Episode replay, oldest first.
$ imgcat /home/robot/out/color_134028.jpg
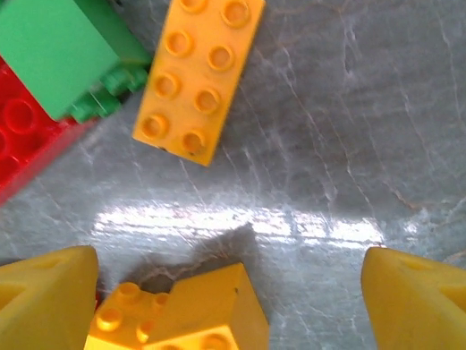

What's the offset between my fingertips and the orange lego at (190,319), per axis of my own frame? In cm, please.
1.4 centimeters to the left / 3.8 centimeters down / 1.1 centimeters forward
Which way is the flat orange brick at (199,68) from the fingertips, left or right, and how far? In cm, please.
1.1 centimeters to the left
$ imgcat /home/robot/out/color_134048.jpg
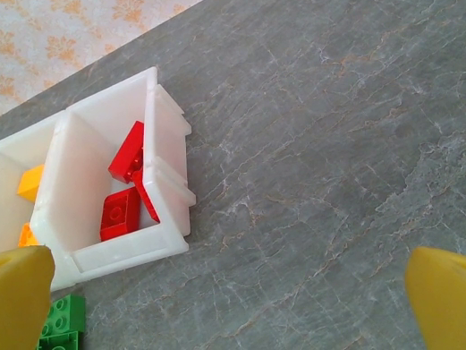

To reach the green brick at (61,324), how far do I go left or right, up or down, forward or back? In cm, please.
15.1 centimeters to the left / 21.6 centimeters down / 13.4 centimeters forward
